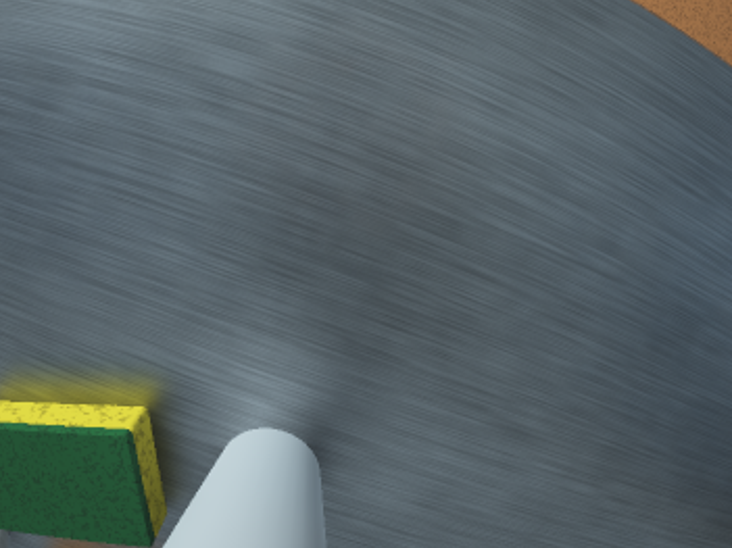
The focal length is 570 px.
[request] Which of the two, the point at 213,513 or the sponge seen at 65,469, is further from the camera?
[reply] The sponge seen at 65,469.
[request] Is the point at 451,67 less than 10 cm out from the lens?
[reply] No.
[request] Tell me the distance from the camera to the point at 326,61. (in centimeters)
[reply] Roughly 20.8 cm.
